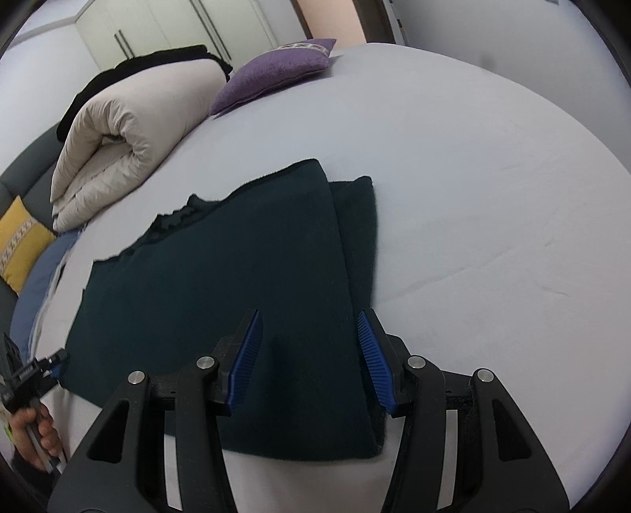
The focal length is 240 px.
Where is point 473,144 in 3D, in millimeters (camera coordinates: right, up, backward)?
(150, 103, -167)

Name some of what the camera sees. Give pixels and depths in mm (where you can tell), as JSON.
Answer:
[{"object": "purple cushion", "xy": [272, 71], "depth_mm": 511}, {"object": "yellow cushion", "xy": [19, 245]}, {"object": "rolled beige duvet", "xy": [130, 130], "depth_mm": 414}, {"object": "garment", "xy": [221, 284], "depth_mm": 181}]

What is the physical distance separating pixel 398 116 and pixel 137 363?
1.234ft

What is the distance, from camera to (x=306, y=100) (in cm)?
39.7

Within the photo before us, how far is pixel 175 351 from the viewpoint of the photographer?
0.158m

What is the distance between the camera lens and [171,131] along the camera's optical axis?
1.727ft

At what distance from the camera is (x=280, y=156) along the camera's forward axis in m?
0.275

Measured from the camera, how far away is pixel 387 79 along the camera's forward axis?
1.099 feet

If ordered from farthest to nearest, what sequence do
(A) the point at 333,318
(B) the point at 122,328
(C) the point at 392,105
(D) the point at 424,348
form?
(C) the point at 392,105, (B) the point at 122,328, (A) the point at 333,318, (D) the point at 424,348

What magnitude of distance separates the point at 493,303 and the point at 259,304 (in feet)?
0.477

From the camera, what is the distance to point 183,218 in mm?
270

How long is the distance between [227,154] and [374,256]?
0.325 meters

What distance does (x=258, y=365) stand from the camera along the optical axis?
0.135m

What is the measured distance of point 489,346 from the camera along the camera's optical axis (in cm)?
9.1

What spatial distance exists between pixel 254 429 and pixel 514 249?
0.191 metres

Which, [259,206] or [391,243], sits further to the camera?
[259,206]

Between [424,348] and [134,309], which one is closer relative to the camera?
[424,348]

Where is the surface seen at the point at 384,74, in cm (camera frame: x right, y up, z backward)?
(14.8, 36.1, -36.4)
